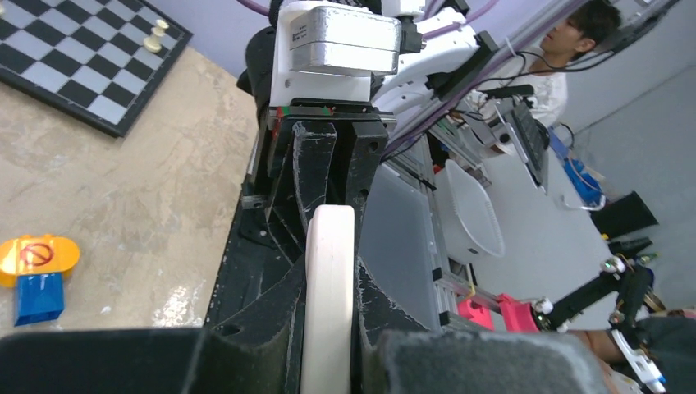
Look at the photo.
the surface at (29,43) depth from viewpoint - 44.8 cm
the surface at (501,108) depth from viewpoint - 66.2 cm
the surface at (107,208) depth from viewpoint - 43.4 cm
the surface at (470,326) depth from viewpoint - 81.2 cm
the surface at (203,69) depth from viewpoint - 68.3 cm
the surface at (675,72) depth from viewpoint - 247.9 cm
